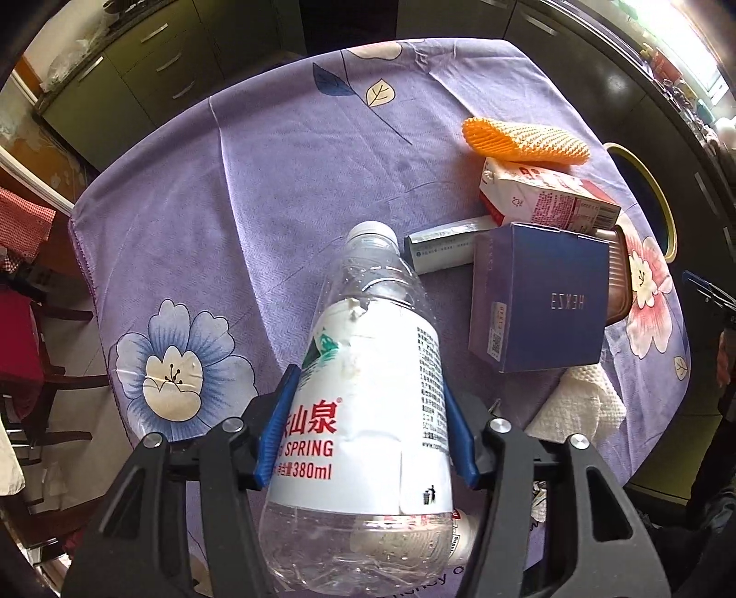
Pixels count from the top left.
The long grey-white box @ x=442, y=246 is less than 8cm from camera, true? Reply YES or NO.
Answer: NO.
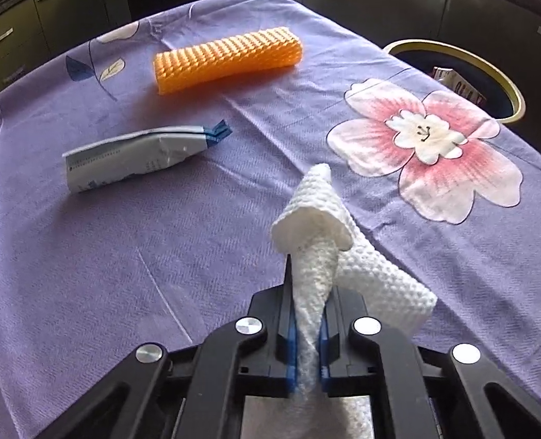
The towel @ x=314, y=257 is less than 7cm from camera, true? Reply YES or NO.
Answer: NO.
